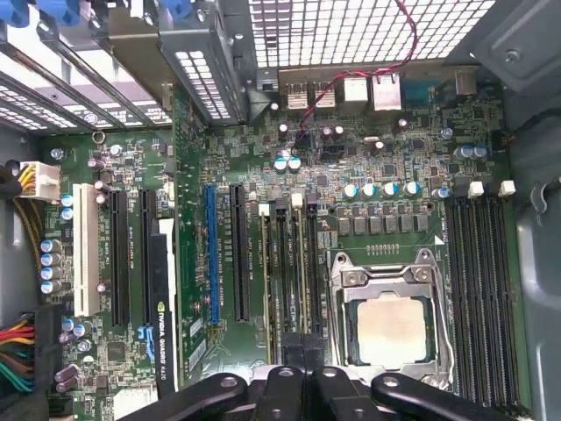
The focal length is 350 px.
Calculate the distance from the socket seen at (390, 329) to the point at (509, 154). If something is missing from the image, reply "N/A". The real-world distance between the socket seen at (390, 329) and the point at (509, 154) is approximately 14.3 cm.
